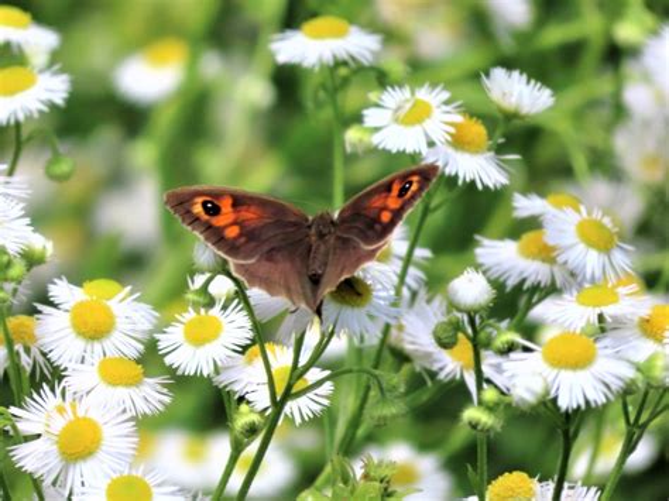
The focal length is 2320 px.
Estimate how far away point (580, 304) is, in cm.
36.6
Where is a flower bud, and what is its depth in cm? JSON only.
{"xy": [470, 292], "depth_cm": 34.3}
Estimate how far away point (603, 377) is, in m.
0.333
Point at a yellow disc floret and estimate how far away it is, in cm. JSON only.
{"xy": [569, 352], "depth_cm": 34.0}
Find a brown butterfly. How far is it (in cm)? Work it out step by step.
Location: (298, 236)
Opposite edges: (188, 227), (397, 225)
Span in the image = sqrt((397 - 188)^2 + (227 - 225)^2) = 209 px
Real span: about 3.1 cm
Depth = focal length * real span / span in the image = 2320 * 3.1 / 209 = 34.4 cm
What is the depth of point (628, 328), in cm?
35.8
